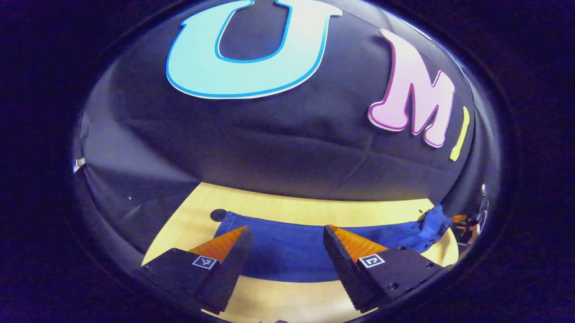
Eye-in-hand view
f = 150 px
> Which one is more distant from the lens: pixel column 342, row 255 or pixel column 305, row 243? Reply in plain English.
It's pixel column 305, row 243.
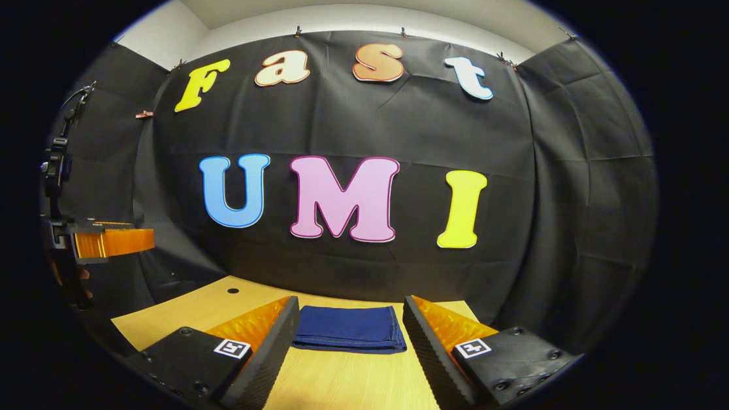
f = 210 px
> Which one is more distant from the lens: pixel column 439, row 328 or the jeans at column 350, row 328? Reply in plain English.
It's the jeans at column 350, row 328.
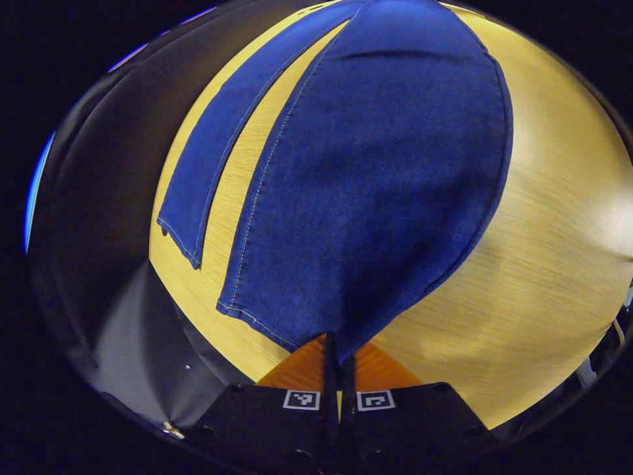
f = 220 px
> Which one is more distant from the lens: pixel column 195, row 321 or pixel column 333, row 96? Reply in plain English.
It's pixel column 195, row 321.
